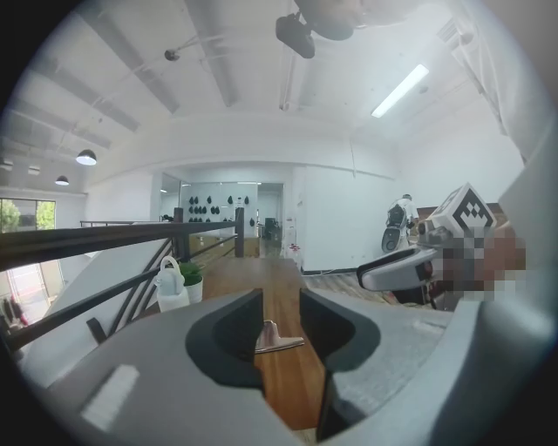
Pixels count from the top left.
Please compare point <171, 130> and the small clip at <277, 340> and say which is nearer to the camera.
The small clip at <277, 340>
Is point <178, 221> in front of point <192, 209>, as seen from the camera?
Yep
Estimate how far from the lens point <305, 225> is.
2.5 m
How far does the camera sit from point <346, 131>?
2.4 m
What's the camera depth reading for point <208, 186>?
4.0 m
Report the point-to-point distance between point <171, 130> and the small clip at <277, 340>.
4.1 m
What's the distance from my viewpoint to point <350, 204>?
2.5 m
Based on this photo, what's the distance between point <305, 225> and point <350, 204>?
1.0 m
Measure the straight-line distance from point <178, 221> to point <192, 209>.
2.0 m
